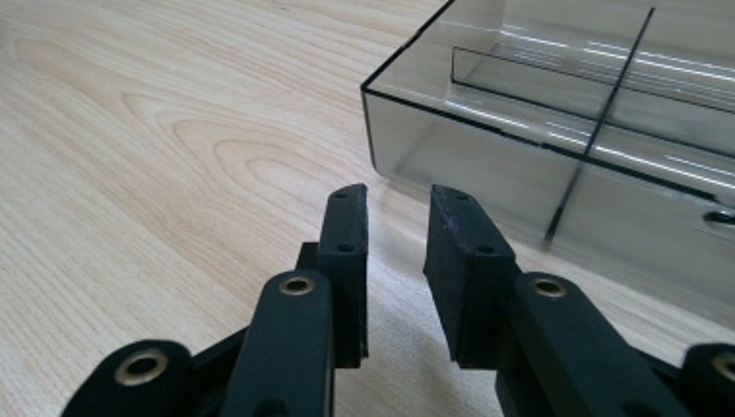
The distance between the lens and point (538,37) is 0.209 m.
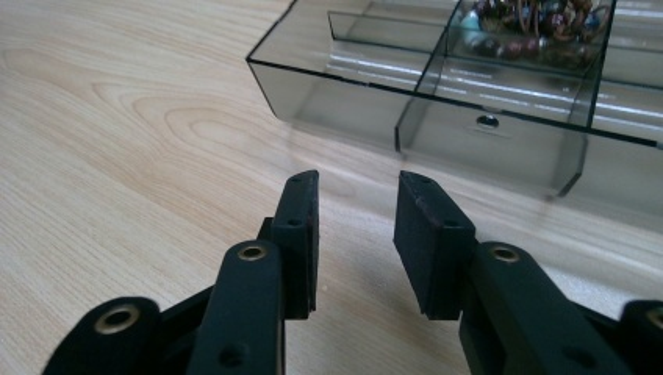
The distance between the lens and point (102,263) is 0.151 m.
